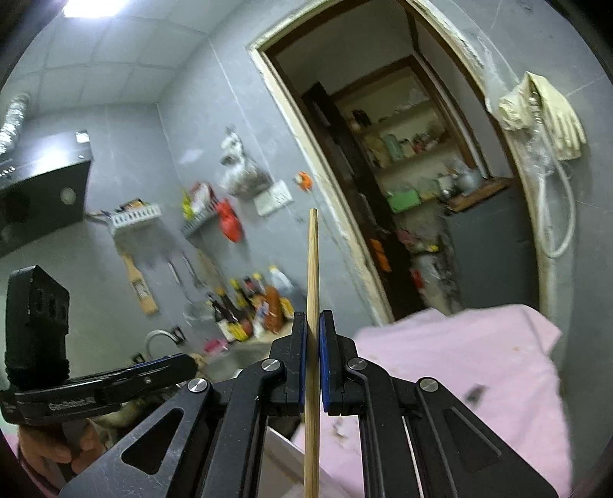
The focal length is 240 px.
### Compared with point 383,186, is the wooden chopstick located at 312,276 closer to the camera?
yep

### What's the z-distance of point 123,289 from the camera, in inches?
approx. 30.5 inches

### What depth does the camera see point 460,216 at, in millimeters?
approx. 920 millimeters

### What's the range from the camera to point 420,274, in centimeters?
approx. 158.9 centimeters

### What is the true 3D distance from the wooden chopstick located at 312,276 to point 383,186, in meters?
approx. 2.048 meters

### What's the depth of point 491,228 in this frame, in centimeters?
approx. 86.1 centimeters

